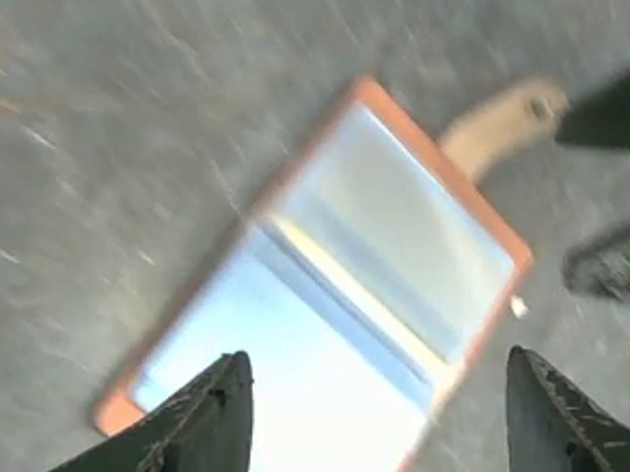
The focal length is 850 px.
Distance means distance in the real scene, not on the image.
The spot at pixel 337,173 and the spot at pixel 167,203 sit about 0.062 m from each other.
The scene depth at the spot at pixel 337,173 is 0.308 m.
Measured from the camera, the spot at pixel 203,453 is 0.106 m away.
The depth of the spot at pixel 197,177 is 0.292 m.
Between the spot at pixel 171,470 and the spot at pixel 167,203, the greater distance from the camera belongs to the spot at pixel 167,203.
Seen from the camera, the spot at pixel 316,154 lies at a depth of 0.307 m.
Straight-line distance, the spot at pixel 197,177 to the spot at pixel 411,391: 0.110 m.
